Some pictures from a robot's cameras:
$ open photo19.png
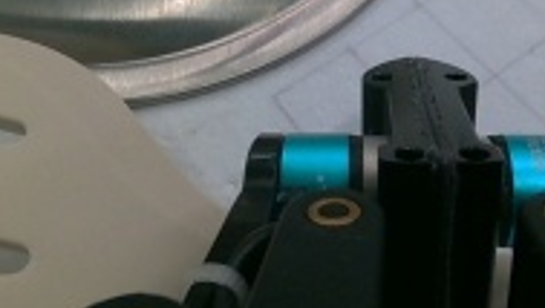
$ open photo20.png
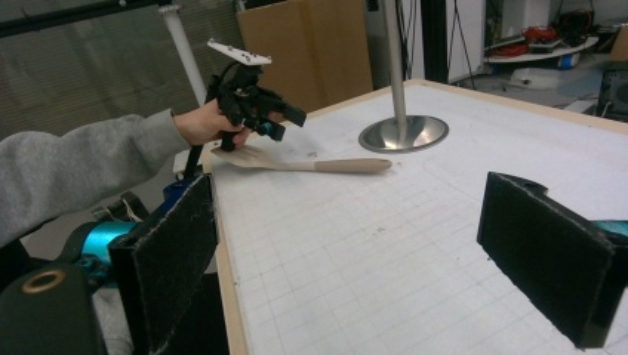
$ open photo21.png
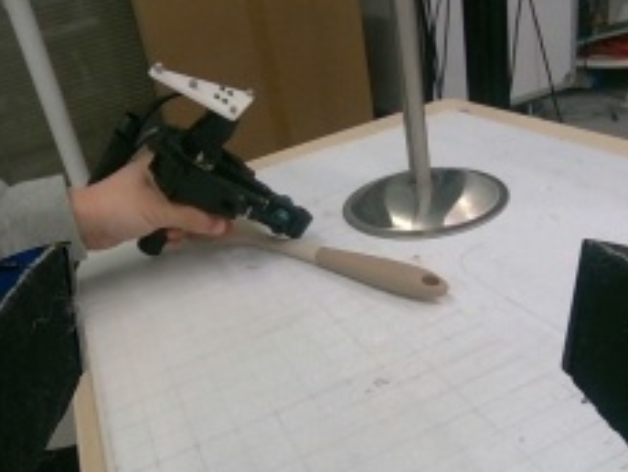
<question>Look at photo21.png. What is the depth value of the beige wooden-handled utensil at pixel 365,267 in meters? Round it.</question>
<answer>0.45 metres.</answer>
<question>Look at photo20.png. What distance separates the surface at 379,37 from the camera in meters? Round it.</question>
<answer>2.45 metres.</answer>
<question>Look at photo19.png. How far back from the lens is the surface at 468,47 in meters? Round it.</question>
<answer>0.13 metres.</answer>
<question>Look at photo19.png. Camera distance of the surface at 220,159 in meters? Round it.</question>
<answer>0.12 metres.</answer>
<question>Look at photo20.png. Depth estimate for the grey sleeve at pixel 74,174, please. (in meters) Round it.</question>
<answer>0.45 metres.</answer>
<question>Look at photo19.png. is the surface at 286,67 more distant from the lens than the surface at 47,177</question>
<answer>Yes.</answer>
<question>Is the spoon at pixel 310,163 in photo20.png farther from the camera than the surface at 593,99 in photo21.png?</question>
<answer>No.</answer>
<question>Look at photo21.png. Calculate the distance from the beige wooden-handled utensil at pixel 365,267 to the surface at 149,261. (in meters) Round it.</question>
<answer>0.22 metres.</answer>
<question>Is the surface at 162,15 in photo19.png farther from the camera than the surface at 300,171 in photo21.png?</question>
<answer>No.</answer>
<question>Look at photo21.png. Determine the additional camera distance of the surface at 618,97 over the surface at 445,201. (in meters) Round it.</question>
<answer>2.40 metres.</answer>
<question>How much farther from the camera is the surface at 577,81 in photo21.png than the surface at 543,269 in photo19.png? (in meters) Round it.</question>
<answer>3.03 metres.</answer>
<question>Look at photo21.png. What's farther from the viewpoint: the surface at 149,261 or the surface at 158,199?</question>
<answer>The surface at 149,261.</answer>
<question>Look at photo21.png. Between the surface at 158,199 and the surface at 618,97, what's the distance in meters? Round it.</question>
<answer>2.97 metres.</answer>
